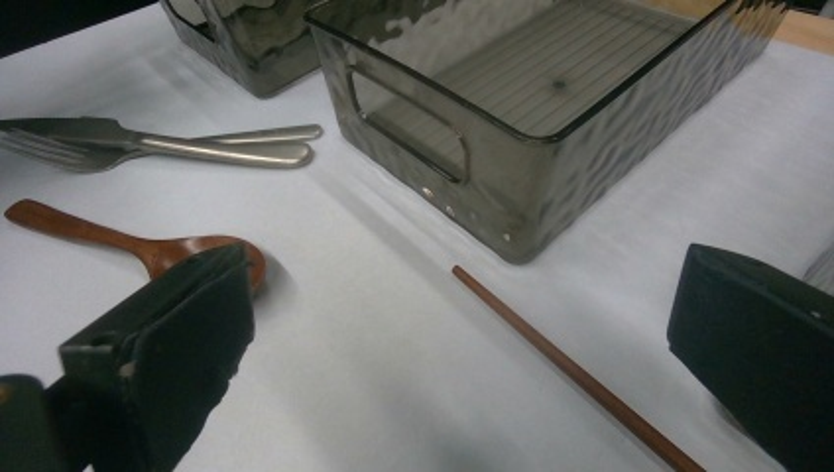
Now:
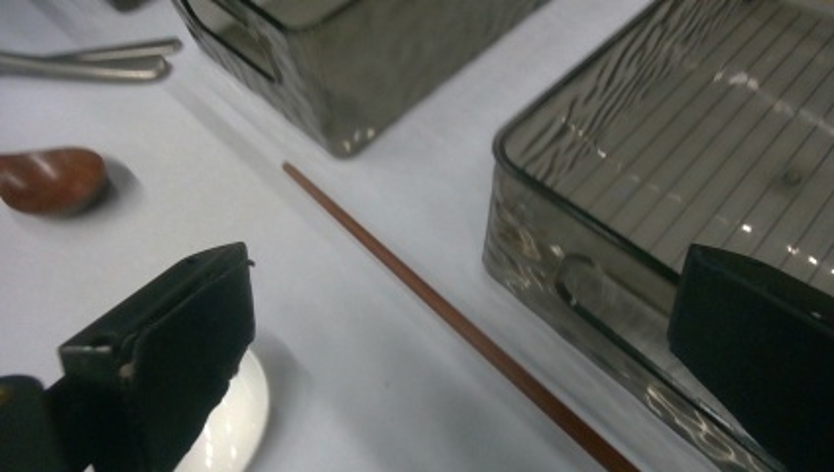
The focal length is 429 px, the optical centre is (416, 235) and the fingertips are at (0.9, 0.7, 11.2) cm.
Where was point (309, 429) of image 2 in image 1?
out of view
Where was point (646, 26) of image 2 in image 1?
out of view
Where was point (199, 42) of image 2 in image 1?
[349, 132]
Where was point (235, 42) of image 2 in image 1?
[403, 136]
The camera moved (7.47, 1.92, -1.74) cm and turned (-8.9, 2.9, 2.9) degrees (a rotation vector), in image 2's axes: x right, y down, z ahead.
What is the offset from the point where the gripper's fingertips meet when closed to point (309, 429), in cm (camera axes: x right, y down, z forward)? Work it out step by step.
Match in image 1: out of view, so can't triangulate
Depth: about 16.0 cm
Right of the camera = (x - centre x) * depth / focal length = (309 - 416) * 16.0 / 429 = -4.0 cm
Down from the camera = (y - centre y) * depth / focal length = (429 - 235) * 16.0 / 429 = 7.2 cm
From the fingertips = (right, down, depth) - fingertips = (-4.0, 7.2, 16.0) - (0.9, 0.7, 11.2) = (-4.9, 6.5, 4.8) cm
If I closed now, would that point be between the fingertips? no
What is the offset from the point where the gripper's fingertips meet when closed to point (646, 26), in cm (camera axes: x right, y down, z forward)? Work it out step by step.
Match in image 1: out of view, so can't triangulate
Depth: about 14.9 cm
Right of the camera = (x - centre x) * depth / focal length = (646 - 416) * 14.9 / 429 = 8.0 cm
Down from the camera = (y - centre y) * depth / focal length = (26 - 235) * 14.9 / 429 = -7.3 cm
From the fingertips = (right, down, depth) - fingertips = (8.0, -7.3, 14.9) - (0.9, 0.7, 11.2) = (7.1, -8.0, 3.7) cm
If I closed now, would that point be between the fingertips? no
